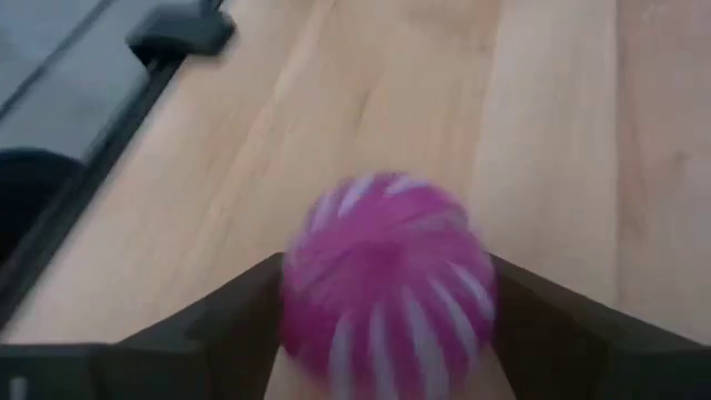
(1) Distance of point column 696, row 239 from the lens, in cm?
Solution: around 10.7cm
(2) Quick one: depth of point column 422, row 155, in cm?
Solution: around 13.8cm
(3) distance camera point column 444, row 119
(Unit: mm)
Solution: around 145mm
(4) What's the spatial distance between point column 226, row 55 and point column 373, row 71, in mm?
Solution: around 83mm
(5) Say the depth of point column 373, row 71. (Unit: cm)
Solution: around 16.4cm
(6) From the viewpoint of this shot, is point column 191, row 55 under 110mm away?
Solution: no
